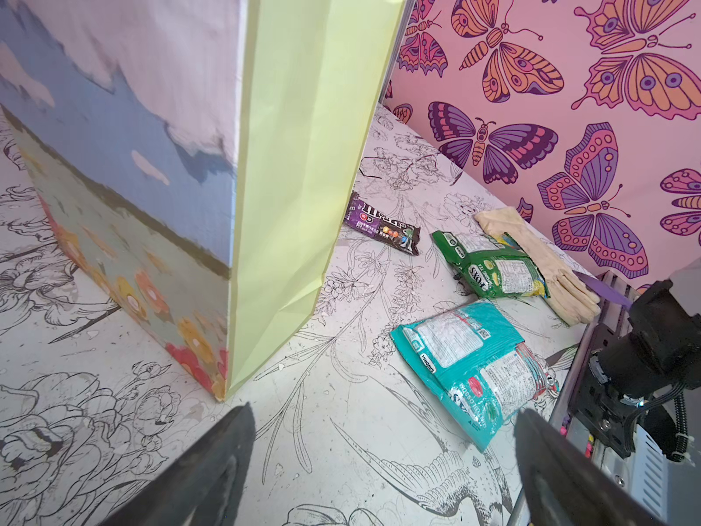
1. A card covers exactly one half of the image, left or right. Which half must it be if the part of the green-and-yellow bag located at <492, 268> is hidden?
Right.
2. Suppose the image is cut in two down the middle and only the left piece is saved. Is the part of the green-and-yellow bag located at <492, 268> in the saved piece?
No.
